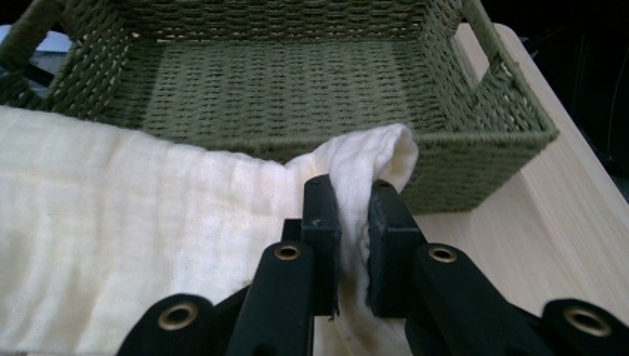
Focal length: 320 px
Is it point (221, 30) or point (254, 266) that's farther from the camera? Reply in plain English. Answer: The farther one is point (221, 30).
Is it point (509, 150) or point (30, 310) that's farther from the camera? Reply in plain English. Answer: The farther one is point (509, 150).
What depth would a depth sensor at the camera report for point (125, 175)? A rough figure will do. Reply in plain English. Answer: I'd say 9 cm.
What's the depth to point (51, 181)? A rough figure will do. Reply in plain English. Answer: Maybe 9 cm.
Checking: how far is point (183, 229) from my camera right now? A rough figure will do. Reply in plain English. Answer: Its depth is about 9 cm.
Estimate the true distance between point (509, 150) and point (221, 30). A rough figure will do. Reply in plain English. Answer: Straight line: 36 cm.
